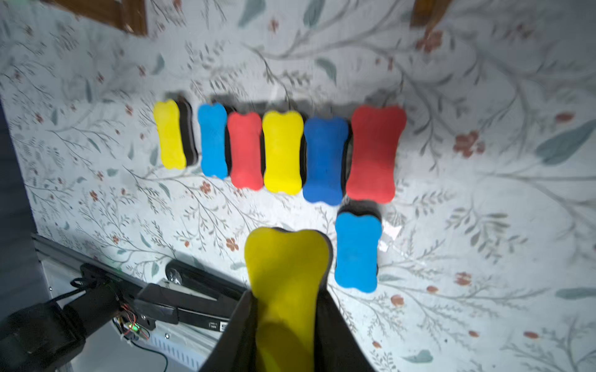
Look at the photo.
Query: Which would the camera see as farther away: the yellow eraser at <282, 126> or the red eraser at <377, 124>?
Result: The yellow eraser.
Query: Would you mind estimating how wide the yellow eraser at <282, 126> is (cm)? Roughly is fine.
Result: 3 centimeters.
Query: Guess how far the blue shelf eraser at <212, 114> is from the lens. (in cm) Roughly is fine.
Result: 21 centimeters.
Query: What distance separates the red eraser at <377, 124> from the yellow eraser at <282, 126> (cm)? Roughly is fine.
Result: 8 centimeters.
